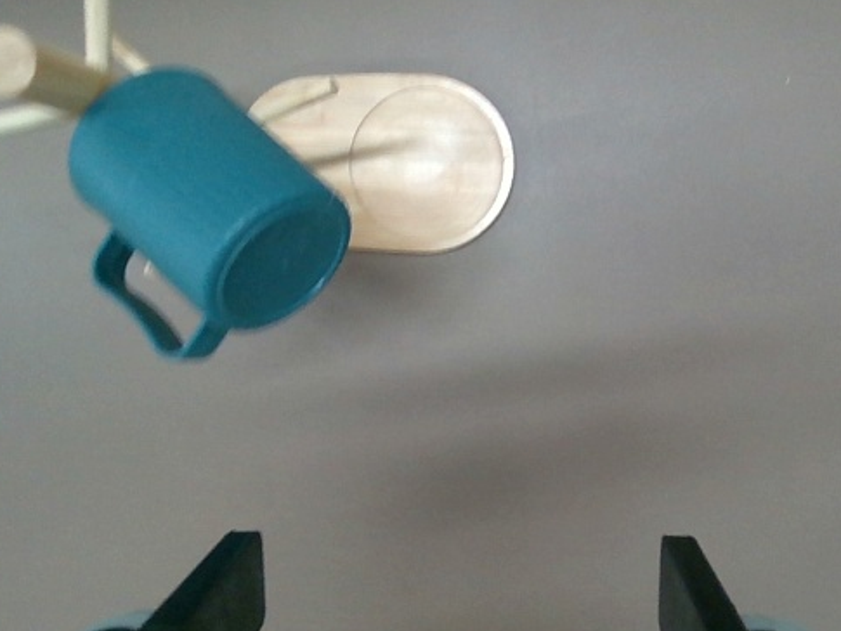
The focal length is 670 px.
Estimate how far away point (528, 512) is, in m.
0.550
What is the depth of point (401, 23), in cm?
51.9
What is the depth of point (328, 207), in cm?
28.6
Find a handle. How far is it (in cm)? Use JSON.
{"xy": [110, 267], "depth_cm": 30.7}
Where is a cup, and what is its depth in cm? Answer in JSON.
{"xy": [198, 191], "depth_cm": 26.1}
